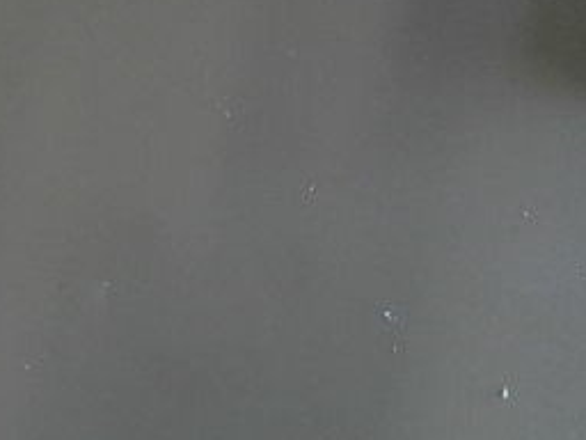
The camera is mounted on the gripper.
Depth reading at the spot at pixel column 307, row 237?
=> 33.3 centimeters
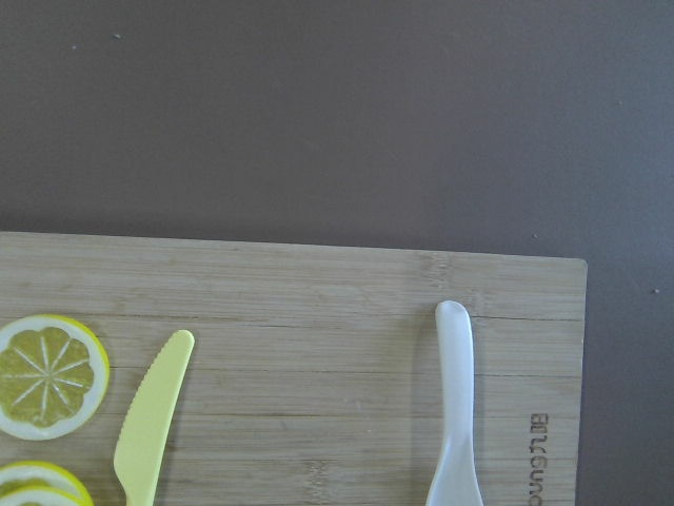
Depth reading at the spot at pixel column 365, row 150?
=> 26.9 centimeters
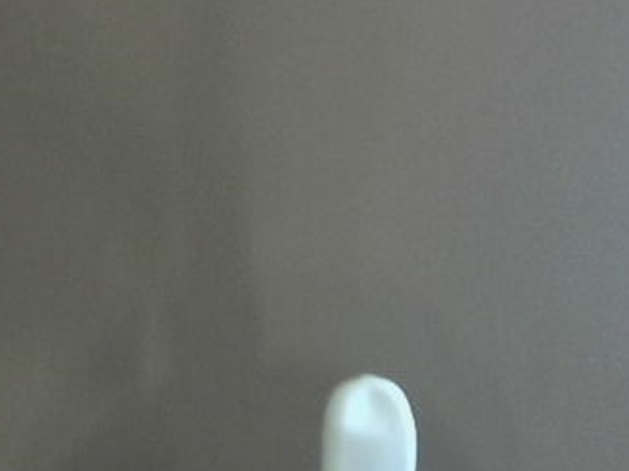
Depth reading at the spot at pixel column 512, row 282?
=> 25.0 centimeters
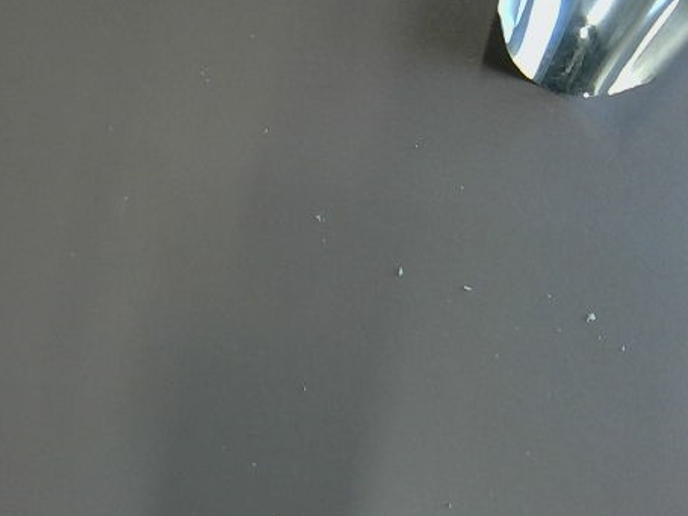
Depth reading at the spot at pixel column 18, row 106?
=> 31.8 centimeters
